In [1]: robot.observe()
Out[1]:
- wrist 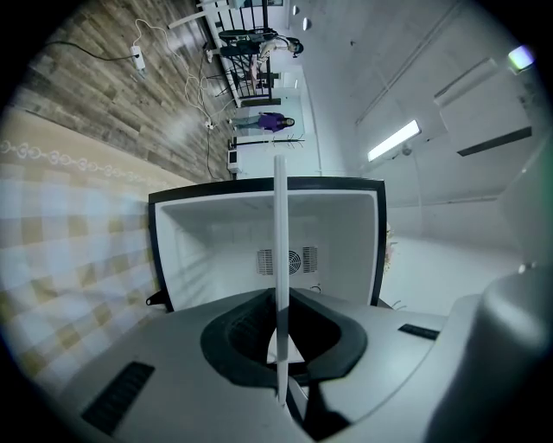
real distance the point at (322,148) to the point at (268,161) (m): 1.60
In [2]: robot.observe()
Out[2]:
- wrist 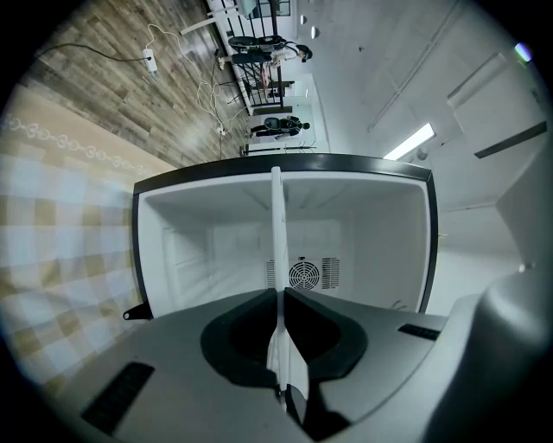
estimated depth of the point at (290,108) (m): 3.46
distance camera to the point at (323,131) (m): 3.33
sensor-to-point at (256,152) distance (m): 3.49
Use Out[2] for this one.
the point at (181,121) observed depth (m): 1.17
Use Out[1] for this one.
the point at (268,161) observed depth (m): 3.34
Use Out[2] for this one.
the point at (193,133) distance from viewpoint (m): 1.42
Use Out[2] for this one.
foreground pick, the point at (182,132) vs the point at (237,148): point at (182,132)
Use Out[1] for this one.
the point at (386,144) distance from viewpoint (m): 1.90
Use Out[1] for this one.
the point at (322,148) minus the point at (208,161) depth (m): 1.18
